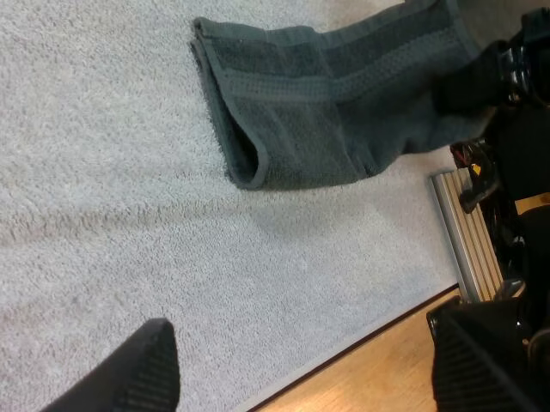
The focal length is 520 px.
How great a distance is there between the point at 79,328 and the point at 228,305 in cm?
10.1

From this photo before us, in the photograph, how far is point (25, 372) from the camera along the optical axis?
25.2cm

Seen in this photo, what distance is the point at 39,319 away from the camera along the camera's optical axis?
0.262 m

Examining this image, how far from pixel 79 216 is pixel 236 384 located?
14.5 cm

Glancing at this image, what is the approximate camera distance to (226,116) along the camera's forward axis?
0.379m

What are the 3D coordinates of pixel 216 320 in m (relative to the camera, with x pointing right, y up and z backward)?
(-0.045, -0.068, -0.340)

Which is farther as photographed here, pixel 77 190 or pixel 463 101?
pixel 463 101

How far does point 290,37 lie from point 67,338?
1.000 ft

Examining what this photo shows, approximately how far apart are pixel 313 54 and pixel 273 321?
234 millimetres

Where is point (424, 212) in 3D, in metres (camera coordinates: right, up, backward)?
(0.150, 0.004, -0.569)

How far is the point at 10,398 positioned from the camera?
0.245 meters

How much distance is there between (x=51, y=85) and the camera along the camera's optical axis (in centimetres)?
29.6

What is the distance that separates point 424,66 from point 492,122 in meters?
0.966

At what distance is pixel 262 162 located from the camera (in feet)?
1.227

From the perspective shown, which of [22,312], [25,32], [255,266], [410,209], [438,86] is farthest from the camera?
[410,209]

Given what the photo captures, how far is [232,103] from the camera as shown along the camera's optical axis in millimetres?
382

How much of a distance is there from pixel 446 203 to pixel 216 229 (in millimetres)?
321

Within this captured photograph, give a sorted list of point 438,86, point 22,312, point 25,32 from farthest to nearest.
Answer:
point 438,86, point 25,32, point 22,312

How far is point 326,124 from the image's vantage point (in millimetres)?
450

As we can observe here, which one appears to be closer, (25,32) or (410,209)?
(25,32)

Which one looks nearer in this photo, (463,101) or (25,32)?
(25,32)

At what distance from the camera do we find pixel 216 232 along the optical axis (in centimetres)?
35.7

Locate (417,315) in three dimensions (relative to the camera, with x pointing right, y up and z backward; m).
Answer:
(0.128, -0.097, -0.512)
